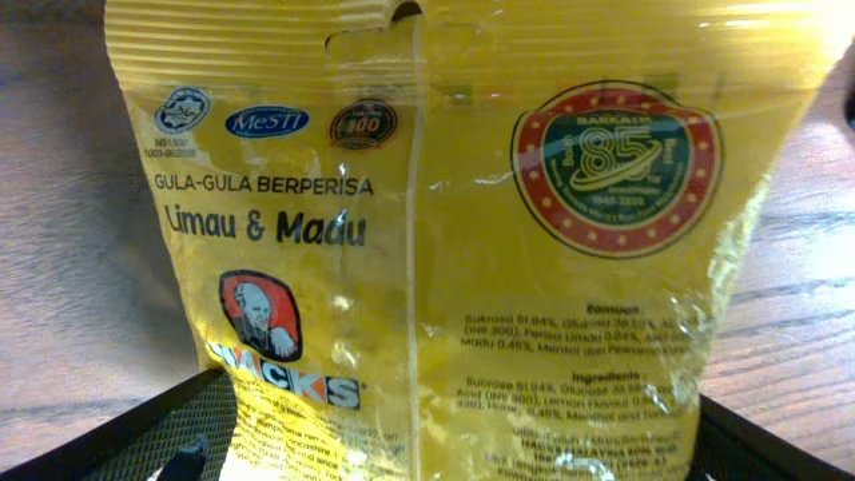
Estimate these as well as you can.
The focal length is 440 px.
1. Up or down, going by the wrist camera, to point the end effector at the yellow packet?
up
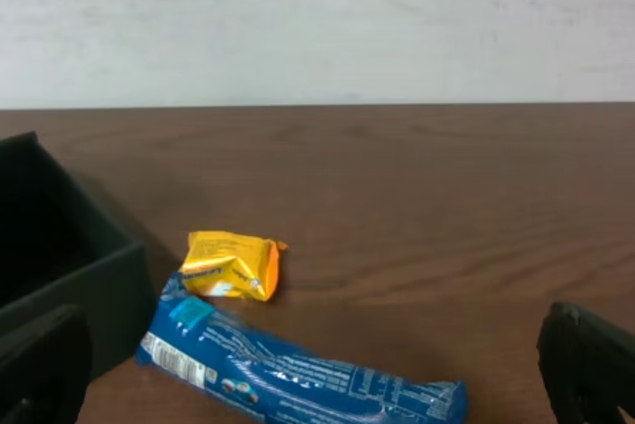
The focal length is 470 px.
2. Up or down, going by the wrist camera, to point the end effector at the blue packet at pixel (295, 390)?
down
